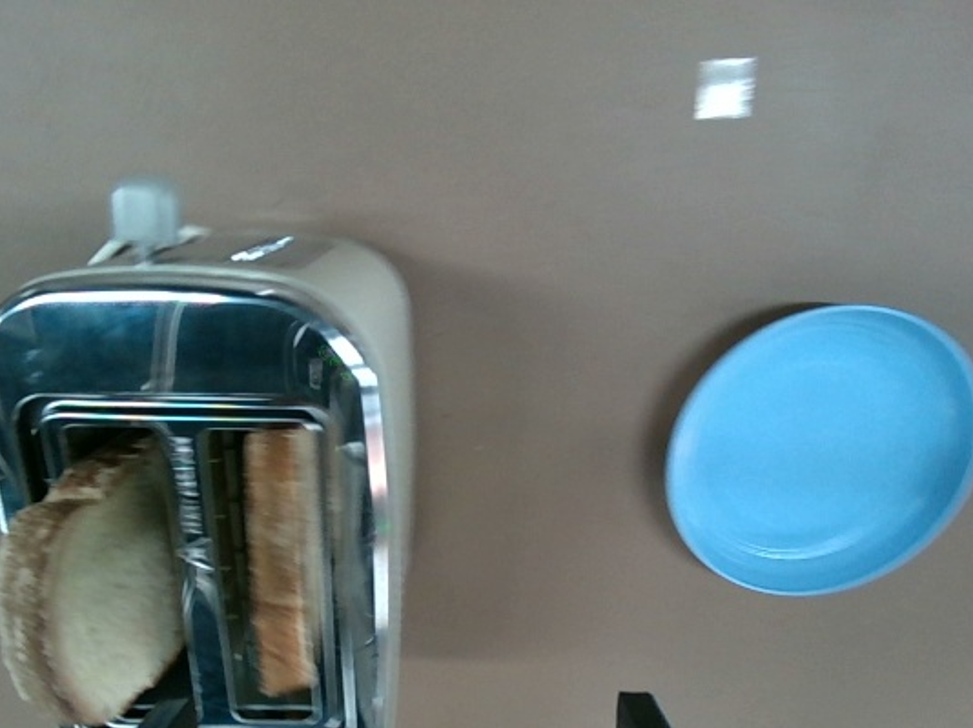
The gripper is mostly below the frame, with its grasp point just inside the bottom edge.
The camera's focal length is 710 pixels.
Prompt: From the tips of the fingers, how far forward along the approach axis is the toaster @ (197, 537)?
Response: 4.5 inches.

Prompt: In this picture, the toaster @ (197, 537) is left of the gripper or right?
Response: Left, as far as I can tell.

